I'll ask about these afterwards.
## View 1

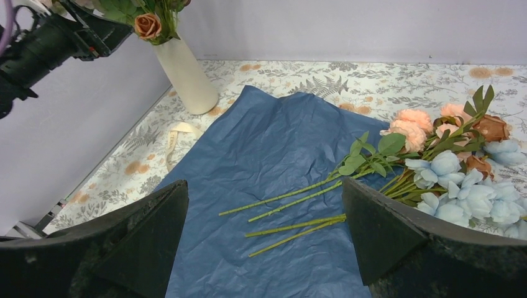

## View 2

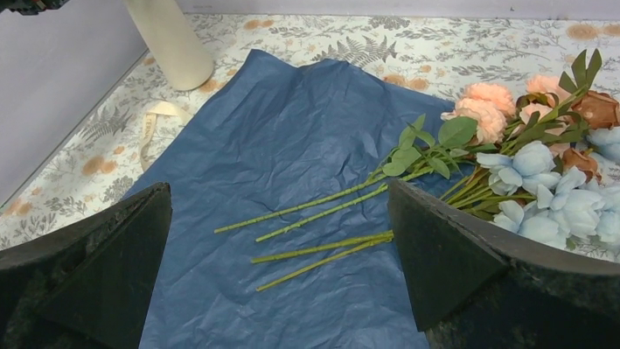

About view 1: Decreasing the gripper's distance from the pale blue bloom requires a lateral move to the right.
